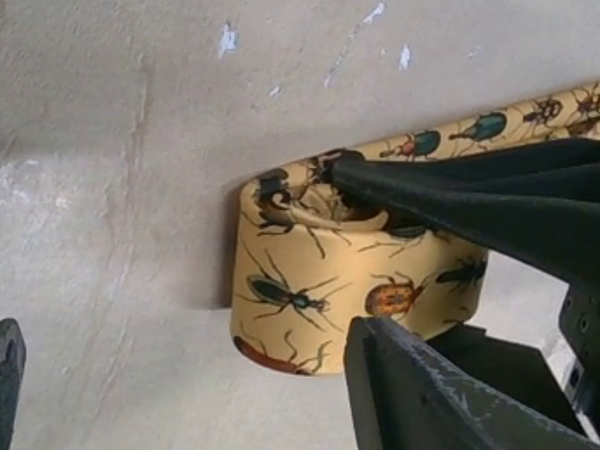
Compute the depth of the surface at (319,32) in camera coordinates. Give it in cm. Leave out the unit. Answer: 20.8
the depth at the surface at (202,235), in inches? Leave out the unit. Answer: 8.1
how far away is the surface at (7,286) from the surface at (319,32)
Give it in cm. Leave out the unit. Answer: 10.6
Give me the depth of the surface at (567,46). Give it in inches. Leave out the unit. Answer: 11.9
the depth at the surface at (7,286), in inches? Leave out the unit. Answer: 6.7
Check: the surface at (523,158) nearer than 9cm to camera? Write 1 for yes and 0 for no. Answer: 0
